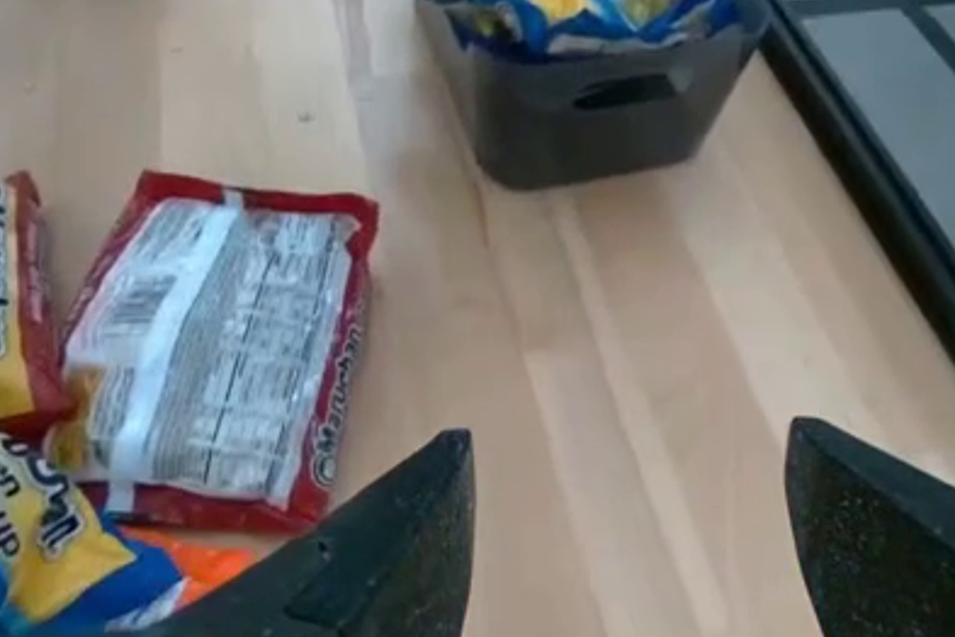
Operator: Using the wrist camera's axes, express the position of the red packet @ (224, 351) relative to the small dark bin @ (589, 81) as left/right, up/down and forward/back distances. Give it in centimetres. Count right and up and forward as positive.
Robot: (-13.7, -11.4, -4.5)
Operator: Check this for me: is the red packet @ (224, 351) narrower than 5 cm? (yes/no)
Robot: No
